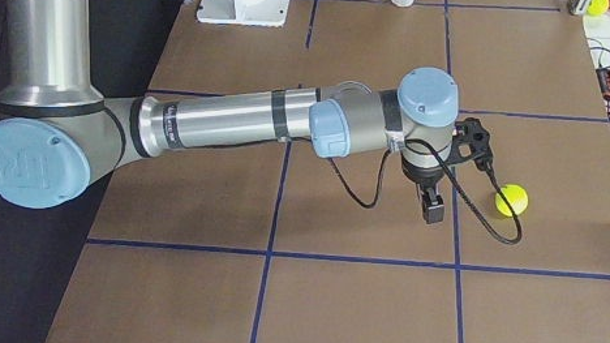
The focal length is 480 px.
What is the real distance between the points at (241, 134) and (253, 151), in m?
0.436
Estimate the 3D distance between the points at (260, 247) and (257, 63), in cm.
52.3
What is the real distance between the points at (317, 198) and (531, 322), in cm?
50.6
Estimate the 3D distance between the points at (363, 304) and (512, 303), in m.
0.300
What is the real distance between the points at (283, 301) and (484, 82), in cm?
74.6
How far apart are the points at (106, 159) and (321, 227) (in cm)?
52.6
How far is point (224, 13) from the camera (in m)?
1.421
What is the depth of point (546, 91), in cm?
127.0
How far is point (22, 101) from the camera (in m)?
0.559
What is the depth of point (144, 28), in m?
1.426
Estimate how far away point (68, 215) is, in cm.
112.9
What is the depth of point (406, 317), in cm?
94.9
